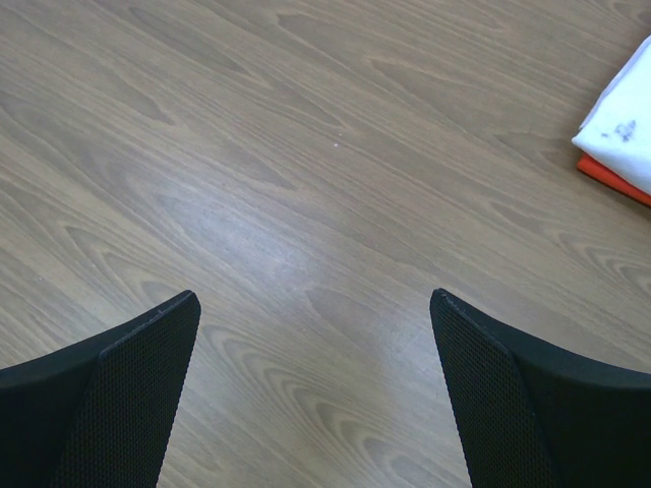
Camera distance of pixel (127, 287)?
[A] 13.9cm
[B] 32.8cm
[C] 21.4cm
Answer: [B] 32.8cm
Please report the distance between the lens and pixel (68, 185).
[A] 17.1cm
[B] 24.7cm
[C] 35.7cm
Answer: [C] 35.7cm
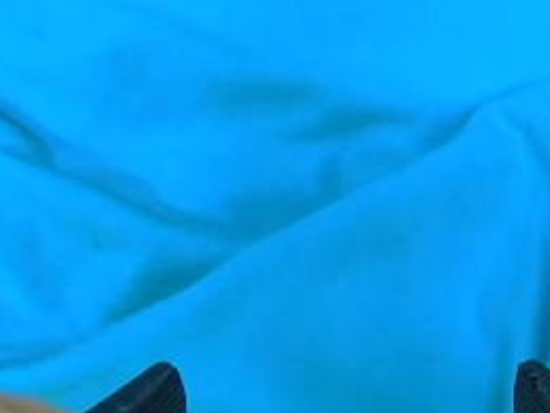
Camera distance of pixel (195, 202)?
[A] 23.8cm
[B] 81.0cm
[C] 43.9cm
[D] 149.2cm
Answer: [A] 23.8cm
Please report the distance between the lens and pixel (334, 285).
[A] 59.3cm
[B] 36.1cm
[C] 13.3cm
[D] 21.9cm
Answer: [D] 21.9cm
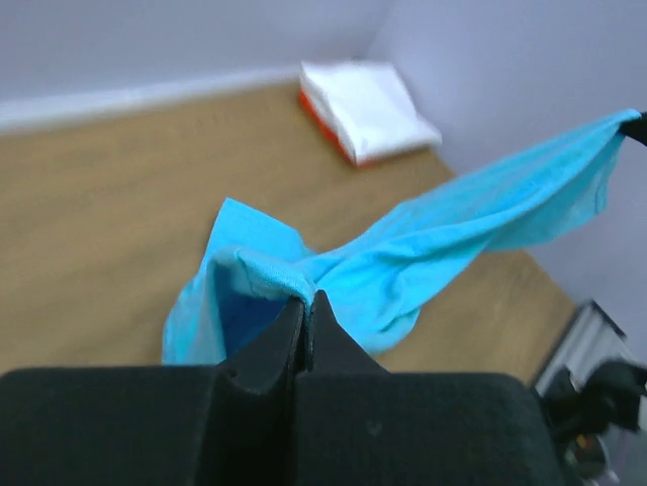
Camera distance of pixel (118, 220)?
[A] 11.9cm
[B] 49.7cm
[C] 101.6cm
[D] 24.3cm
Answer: [B] 49.7cm
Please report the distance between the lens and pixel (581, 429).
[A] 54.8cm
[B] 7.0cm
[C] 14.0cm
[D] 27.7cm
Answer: [A] 54.8cm
